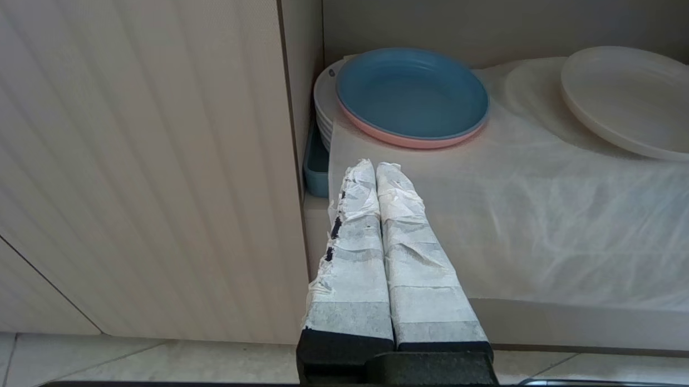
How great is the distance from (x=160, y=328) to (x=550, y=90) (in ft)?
2.395

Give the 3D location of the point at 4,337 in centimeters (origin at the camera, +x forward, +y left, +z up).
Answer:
(71.8, 68.5, -29.1)

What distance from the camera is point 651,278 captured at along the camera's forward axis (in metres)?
0.458

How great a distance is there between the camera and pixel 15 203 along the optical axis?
0.409m

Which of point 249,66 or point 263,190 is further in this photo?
point 263,190

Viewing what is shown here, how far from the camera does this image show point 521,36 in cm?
60.6

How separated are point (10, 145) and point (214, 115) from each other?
21.8cm

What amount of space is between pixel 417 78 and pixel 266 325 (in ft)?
1.476

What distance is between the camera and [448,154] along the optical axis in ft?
1.322

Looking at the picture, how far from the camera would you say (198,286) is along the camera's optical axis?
511mm

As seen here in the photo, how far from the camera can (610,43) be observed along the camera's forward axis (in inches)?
23.70

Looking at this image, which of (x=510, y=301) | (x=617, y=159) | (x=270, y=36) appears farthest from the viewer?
(x=510, y=301)

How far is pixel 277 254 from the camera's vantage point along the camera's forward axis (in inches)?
17.57

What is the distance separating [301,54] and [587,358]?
2.536ft

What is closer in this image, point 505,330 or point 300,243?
point 300,243

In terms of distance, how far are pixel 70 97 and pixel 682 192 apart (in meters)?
0.622

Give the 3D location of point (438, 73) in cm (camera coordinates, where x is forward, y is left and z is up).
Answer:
(50.3, -13.1, 16.8)

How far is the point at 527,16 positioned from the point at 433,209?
0.407m

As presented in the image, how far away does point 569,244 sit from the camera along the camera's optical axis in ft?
1.422

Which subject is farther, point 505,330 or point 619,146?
point 505,330

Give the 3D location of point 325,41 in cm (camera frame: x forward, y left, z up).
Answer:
(64.3, 3.3, 27.1)

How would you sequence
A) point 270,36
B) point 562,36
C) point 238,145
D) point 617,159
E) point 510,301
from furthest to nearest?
point 562,36
point 510,301
point 617,159
point 238,145
point 270,36

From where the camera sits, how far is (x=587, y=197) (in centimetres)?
40.2
